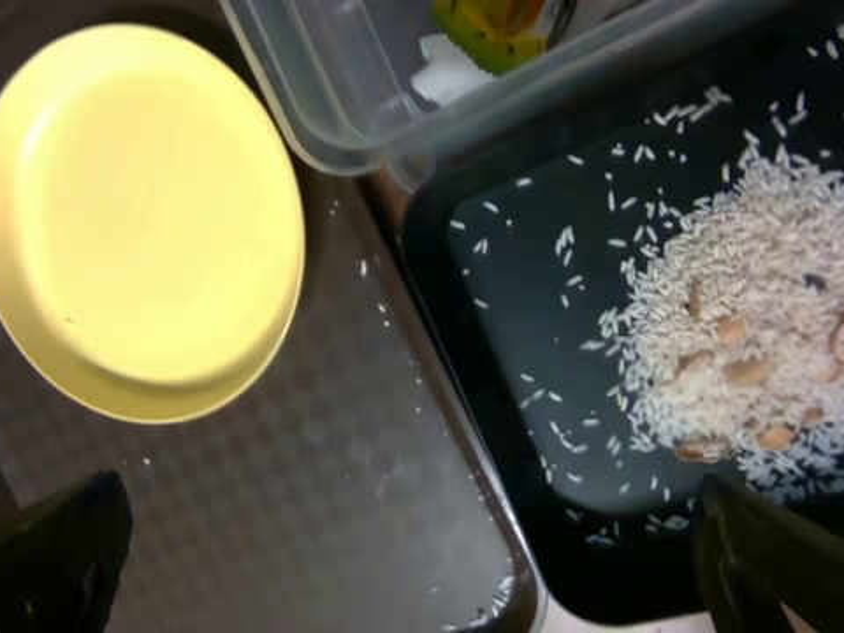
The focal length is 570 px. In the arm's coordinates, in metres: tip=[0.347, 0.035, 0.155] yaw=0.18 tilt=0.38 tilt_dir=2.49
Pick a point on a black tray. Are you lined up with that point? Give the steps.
Black tray: at (625, 582)
Where the gripper would land: (500, 341)
Gap right in the image ≈ 0.058 m
Gap up in the image ≈ -0.103 m
Image right, in the arm's axes = (cos(yaw), sin(yaw)) = (cos(0.18), sin(0.18)) = (0.984, 0.179)
Image up, in the arm's axes = (-sin(yaw), cos(yaw)) = (-0.179, 0.984)
Move = gap right · image right + gap up · image up = 0.058 · (0.984, 0.179) + (-0.103) · (-0.179, 0.984) = (0.076, -0.091) m
New position = tip + move = (0.347, 0.035) + (0.076, -0.091) = (0.423, -0.056) m
Distance to move = √(0.076² + (-0.091)²) = 0.119 m
Lined up (within 0.02 m)? 0.119 ≥ 0.02, so no
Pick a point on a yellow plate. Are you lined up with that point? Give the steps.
Yellow plate: at (136, 204)
Where the gripper would land: (500, 341)
Gap right in the image ≈ -0.181 m
Gap up in the image ≈ 0.058 m
Image right, in the arm's axes = (cos(yaw), sin(yaw)) = (cos(0.18), sin(0.18)) = (0.984, 0.179)
Image up, in the arm's axes = (-sin(yaw), cos(yaw)) = (-0.179, 0.984)
Move = gap right · image right + gap up · image up = -0.181 · (0.984, 0.179) + 0.058 · (-0.179, 0.984) = (-0.188, 0.025) m
New position = tip + move = (0.347, 0.035) + (-0.188, 0.025) = (0.159, 0.060) m
Distance to move = √((-0.188)² + 0.025²) = 0.190 m
Lined up (within 0.02 m)? 0.190 ≥ 0.02, so no
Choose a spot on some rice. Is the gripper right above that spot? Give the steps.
Rice: at (800, 225)
Where the gripper would land: (500, 341)
Gap right in the image ≈ 0.110 m
Gap up in the image ≈ 0.051 m
Image right, in the arm's axes = (cos(yaw), sin(yaw)) = (cos(0.18), sin(0.18)) = (0.984, 0.179)
Image up, in the arm's axes = (-sin(yaw), cos(yaw)) = (-0.179, 0.984)
Move = gap right · image right + gap up · image up = 0.110 · (0.984, 0.179) + 0.051 · (-0.179, 0.984) = (0.099, 0.070) m
New position = tip + move = (0.347, 0.035) + (0.099, 0.070) = (0.446, 0.105) m
Distance to move = √(0.099² + 0.070²) = 0.121 m
Lined up (within 0.02 m)? 0.121 ≥ 0.02, so no
